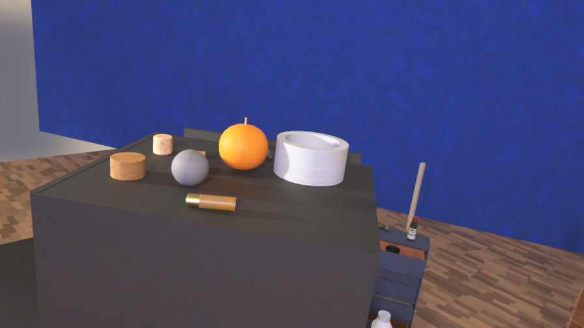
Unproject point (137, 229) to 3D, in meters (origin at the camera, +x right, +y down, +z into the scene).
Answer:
(-0.154, 0.066, 0.426)

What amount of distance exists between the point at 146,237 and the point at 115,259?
0.05 m

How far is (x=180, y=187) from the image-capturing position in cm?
49.3

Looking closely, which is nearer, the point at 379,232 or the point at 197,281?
the point at 197,281

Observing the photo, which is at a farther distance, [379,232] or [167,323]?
[379,232]

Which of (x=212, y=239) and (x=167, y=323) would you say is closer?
(x=212, y=239)

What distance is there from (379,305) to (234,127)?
217.1cm

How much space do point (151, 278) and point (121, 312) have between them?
0.06 meters

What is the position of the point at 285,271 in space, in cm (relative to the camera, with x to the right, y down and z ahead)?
(-0.7, 10.5, 41.5)

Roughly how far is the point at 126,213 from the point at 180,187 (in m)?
0.08

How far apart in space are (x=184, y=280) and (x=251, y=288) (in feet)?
0.23

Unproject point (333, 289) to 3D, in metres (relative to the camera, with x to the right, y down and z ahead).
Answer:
(0.040, 0.122, 0.413)

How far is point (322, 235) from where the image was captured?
41.8cm

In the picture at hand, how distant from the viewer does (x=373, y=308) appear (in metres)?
2.48

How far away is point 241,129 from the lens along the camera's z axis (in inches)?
21.71

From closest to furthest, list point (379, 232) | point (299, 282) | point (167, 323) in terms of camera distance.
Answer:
point (299, 282), point (167, 323), point (379, 232)

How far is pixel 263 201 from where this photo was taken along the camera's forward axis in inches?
19.01

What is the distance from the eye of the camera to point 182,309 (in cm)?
44.6

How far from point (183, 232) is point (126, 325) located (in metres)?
0.14

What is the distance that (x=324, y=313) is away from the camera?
42.2cm

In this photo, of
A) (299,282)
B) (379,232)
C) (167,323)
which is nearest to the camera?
(299,282)

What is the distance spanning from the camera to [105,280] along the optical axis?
45.0cm

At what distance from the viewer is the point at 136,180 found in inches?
19.59
